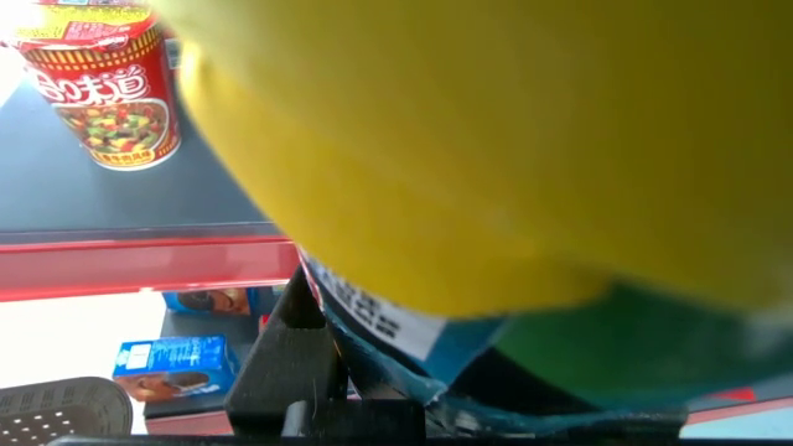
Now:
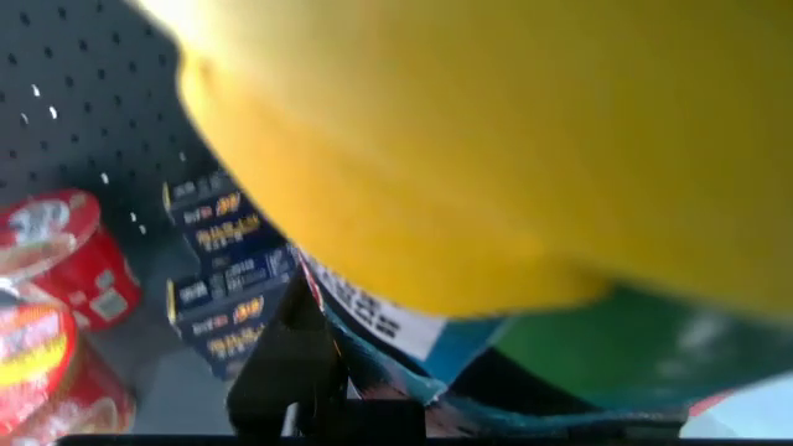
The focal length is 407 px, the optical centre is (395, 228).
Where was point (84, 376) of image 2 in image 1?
[157, 56]
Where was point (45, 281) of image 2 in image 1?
out of view
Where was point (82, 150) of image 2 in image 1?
out of view
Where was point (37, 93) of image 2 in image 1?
out of view
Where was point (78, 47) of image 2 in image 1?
out of view
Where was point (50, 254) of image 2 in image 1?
out of view
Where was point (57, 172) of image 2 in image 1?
out of view
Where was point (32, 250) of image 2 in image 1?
out of view
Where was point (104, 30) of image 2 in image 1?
out of view
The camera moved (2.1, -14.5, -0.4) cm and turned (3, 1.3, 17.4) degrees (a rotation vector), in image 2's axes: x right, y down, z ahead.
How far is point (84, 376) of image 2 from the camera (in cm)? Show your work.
Match in image 1: (157, 56)
Lens distortion: small
With the camera's turn undone = (157, 56) rotated by (-3, -1.3, -17.4) degrees = (111, 158)
Shift in y = 158 − 376 = -218 px
Pixels from centre = 158 − 228 = -70 px
Depth = (focal length × move down − pixels from centre × move ahead) / shift = (407 × (-14.5) − (-70) × (-0.4)) / (-218) = (-5901.5 − 28) / (-218) = -5929.5 / (-218) = 27.2 cm
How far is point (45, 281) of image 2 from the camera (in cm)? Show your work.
Match in image 1: out of view, so can't triangulate
Estimated depth ≈ 30.8 cm
